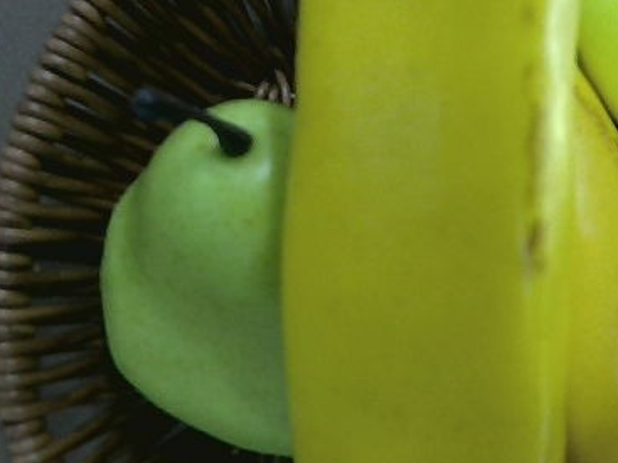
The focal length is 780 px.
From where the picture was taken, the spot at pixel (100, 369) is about 0.189 m away.
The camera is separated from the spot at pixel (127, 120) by 0.195 m.
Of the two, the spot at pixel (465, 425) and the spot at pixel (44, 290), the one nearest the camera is the spot at pixel (465, 425).
